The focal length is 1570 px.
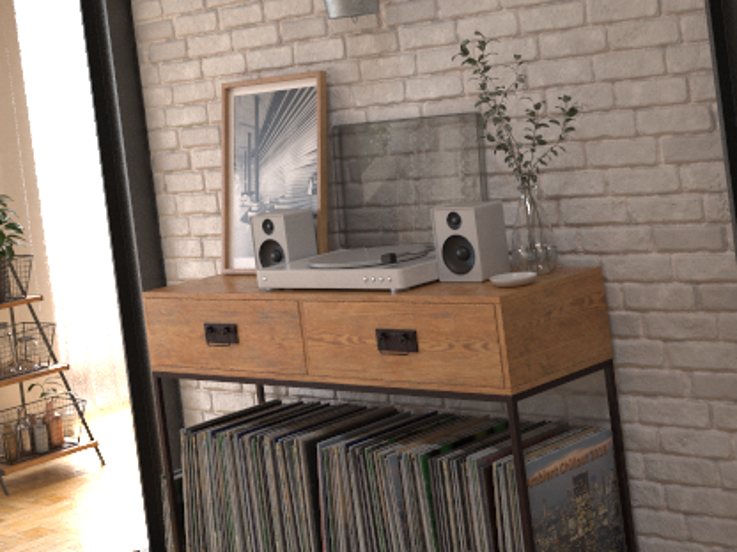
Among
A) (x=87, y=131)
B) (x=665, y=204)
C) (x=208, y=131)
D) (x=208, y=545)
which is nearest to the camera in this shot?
(x=665, y=204)

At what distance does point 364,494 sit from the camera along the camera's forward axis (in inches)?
163

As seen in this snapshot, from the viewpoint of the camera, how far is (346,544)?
420cm

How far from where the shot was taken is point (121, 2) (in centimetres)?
503

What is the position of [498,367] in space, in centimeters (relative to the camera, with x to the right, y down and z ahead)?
(30, 21, 376)

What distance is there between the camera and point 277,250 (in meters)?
4.44

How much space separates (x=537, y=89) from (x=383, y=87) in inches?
20.0

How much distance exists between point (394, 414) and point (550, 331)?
0.78 metres

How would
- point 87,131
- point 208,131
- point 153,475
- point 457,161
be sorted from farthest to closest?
1. point 87,131
2. point 153,475
3. point 208,131
4. point 457,161

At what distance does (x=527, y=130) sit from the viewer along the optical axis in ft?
13.6

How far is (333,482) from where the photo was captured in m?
4.20

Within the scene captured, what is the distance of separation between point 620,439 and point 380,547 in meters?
0.66

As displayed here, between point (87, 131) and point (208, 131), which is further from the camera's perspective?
point (87, 131)

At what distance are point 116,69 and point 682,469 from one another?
2.17m

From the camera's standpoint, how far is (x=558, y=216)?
4129 mm

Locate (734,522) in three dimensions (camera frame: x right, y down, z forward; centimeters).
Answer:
(86, 58, 397)

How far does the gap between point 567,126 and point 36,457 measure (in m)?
3.28

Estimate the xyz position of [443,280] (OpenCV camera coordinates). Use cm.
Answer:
(19, 1, 405)

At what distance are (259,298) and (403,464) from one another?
59cm

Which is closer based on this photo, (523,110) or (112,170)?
(523,110)

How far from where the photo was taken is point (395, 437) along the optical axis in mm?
4186

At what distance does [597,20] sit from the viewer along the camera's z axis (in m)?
3.94

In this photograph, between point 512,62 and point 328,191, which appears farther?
point 328,191
